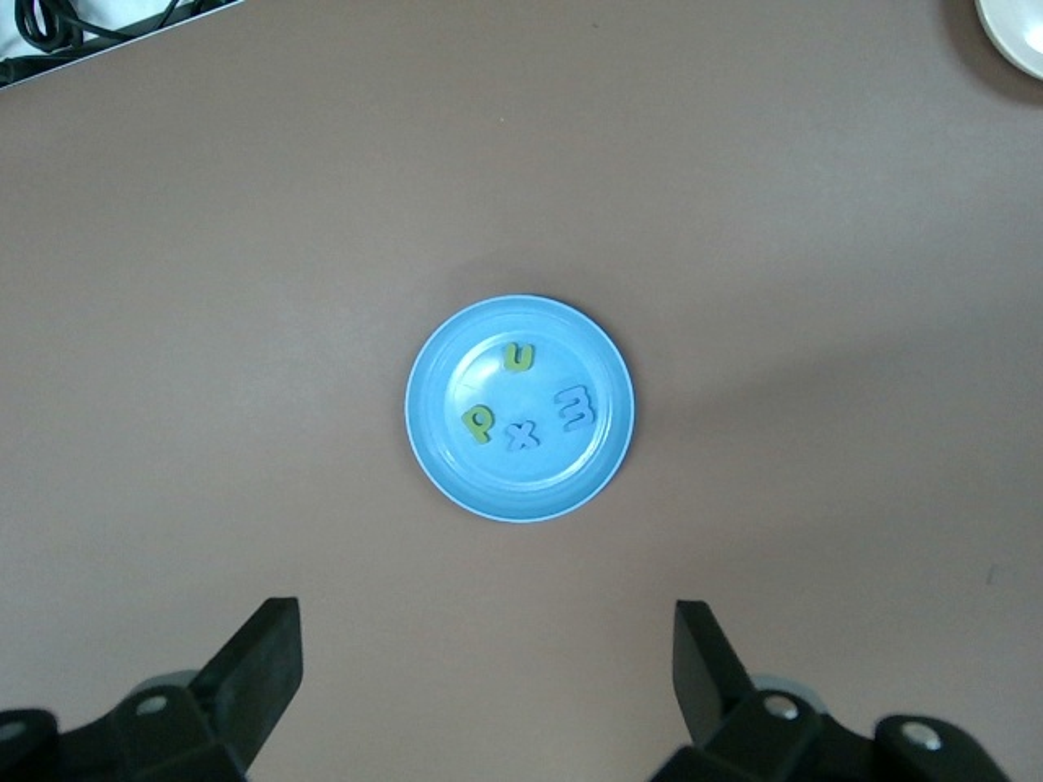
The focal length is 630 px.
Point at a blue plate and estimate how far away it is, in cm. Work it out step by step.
Position in the image: (519, 391)
Endpoints: (439, 328), (600, 489)
Size in the image = √((600 - 439)² + (489 - 328)²) = 228 px
True size ≈ 20.0 cm
Distance = focal length × true size / size in the image = 630 × 20.0 / 228 = 55.3 cm
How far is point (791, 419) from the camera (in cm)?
56.6
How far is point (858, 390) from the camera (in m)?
0.561
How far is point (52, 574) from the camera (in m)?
0.619
